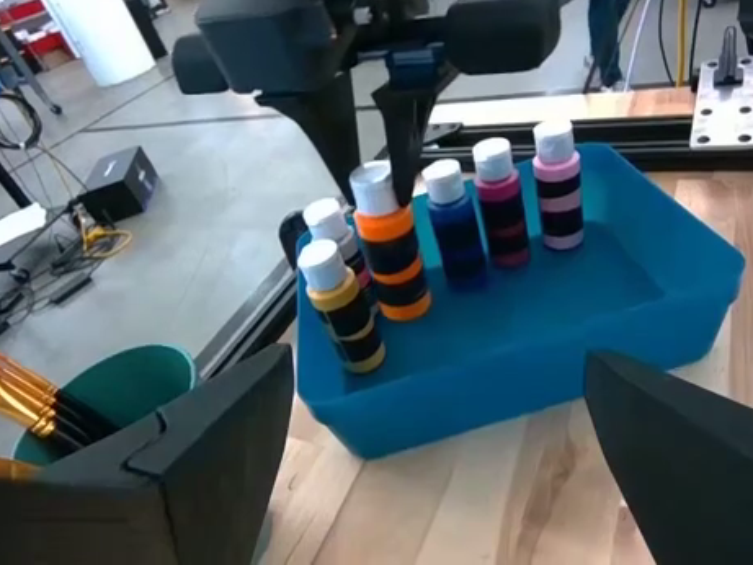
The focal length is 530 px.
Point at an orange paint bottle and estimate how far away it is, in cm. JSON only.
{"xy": [391, 263], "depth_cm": 31.4}
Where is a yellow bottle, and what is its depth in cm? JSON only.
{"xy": [342, 314], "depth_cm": 34.5}
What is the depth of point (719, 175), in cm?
44.7
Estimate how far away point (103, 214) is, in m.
2.86
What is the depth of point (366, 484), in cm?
31.2
